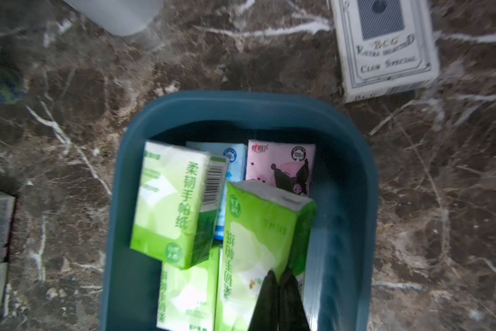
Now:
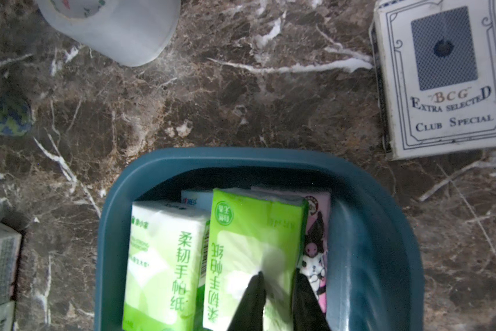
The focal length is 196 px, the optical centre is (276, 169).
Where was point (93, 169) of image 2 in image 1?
[87, 131]
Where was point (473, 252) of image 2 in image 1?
[411, 173]
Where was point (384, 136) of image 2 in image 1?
[340, 83]
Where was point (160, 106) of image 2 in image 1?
[150, 70]
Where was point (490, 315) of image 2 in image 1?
[425, 222]
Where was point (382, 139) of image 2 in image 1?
[339, 87]
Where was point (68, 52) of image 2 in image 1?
[60, 24]
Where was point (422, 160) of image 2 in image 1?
[370, 102]
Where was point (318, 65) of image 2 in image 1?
[286, 29]
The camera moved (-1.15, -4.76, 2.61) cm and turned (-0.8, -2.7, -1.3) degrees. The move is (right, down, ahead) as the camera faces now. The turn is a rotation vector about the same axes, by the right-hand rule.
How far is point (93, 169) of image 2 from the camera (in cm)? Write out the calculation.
In image 1: (87, 131)
Lens distortion: small
With the camera's turn undone = (87, 131) rotated by (0.8, 2.7, 1.3) degrees = (104, 126)
Shift in y = 126 - 169 = -43 px
Pixels from centre = 126 - 169 = -43 px
Depth = (focal length · move down - pixels from centre · move ahead) / shift = (196 · (-4.76) - (-43) · 2.61) / (-43) = (-932.96 - (-112.23)) / (-43) = -820.73 / (-43) = 19.1 cm
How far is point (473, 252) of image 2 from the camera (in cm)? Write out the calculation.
In image 1: (411, 173)
Lens distortion: small, but non-square pixels can throw off triangulation
Depth ≈ 12.8 cm
